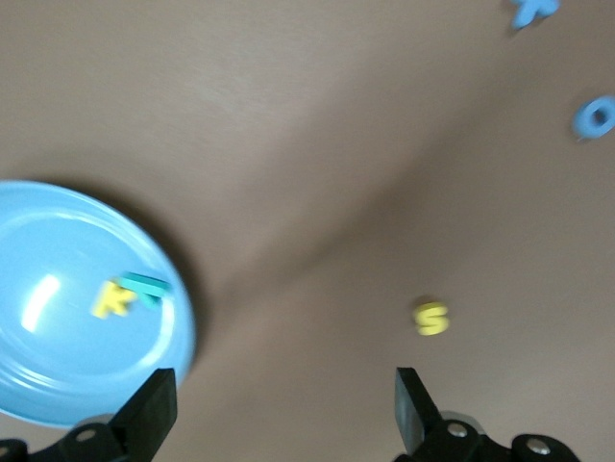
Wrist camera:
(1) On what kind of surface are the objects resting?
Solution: A plain, smooth, brownish-grey surface.
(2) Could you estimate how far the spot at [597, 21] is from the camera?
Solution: The spot at [597, 21] sits about 9.2 inches away.
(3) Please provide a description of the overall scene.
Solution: A round blue dish lies on a plain brownish surface and holds a yellow letter-shaped piece and a teal one. A yellow S-shaped piece and two blue pieces, one of them ring-shaped, lie outside the dish. Two black gripper fingers extend into view from the bottom edge.
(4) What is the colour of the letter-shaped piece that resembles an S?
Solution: The piece that resembles an S is yellow.
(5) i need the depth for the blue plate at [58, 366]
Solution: That's 11.7 inches.
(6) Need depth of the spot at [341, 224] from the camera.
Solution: Looks like 10.7 inches.
